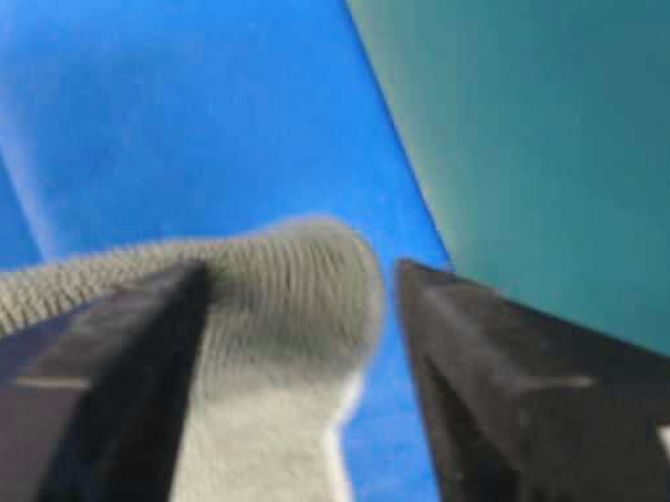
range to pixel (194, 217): 11.2 inches.
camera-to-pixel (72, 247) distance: 10.6 inches.
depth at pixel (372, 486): 11.3 inches.
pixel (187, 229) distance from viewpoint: 11.1 inches.
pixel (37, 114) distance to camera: 10.8 inches.
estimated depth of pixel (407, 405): 11.6 inches.
